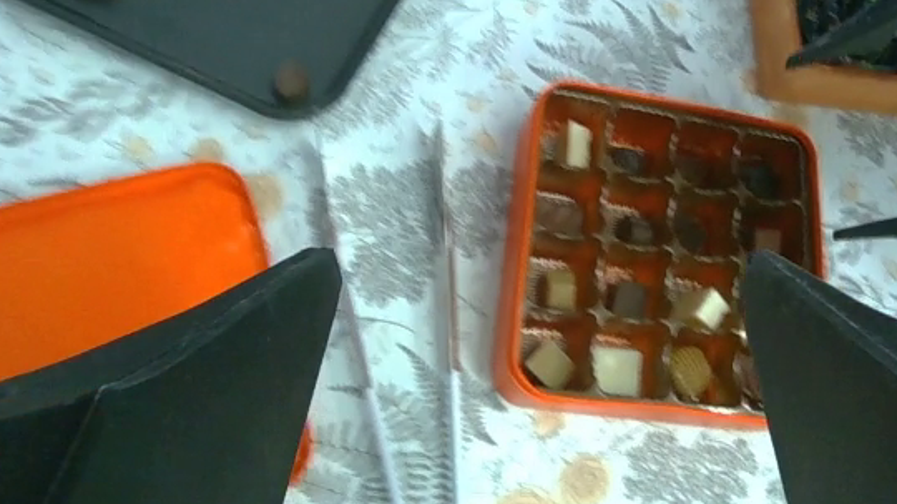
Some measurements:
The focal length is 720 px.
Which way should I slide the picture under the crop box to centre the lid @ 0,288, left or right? right
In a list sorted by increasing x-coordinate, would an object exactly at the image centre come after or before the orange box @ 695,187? before
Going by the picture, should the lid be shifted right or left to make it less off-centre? right
